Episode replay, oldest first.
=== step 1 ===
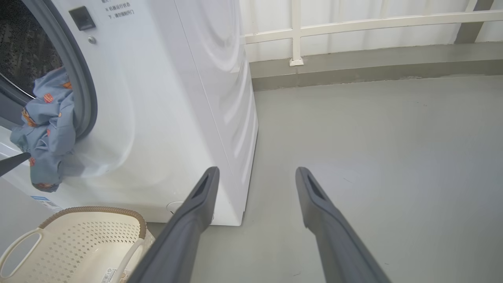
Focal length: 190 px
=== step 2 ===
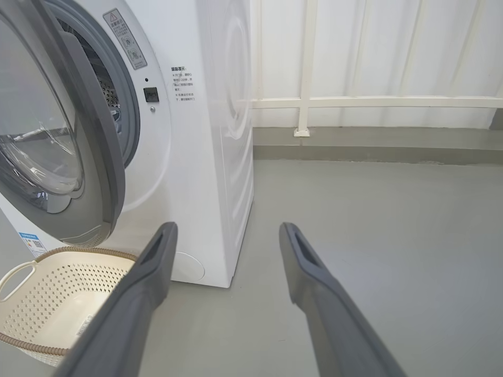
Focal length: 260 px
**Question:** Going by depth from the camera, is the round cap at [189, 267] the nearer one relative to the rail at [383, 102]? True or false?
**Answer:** True

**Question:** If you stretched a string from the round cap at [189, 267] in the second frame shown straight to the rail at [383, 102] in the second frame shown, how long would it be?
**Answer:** 100.2 cm

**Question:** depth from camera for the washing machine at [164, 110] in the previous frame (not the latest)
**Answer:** 24.4 cm

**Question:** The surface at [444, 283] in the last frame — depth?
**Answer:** 61.0 cm

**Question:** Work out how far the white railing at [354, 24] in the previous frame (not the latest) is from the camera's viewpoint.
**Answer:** 82.5 cm

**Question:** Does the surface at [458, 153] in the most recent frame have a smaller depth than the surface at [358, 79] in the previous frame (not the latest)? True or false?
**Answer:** False

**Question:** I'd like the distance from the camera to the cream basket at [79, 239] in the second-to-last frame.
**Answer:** 44.9 cm

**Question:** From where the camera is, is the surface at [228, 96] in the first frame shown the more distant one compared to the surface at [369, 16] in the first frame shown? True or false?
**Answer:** False

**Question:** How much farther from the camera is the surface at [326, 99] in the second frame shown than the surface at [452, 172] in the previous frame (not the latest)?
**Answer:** 62.7 cm

